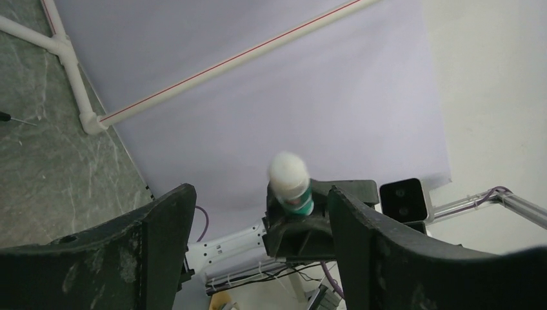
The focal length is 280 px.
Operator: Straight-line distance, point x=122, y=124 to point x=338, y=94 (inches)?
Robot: 24.5
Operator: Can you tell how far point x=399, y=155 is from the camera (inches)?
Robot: 34.0
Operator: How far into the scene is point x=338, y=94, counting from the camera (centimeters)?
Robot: 78.9
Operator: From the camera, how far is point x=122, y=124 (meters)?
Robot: 0.793
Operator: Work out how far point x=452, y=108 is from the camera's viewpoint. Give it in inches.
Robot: 33.4
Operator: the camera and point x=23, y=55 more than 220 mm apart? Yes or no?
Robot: yes
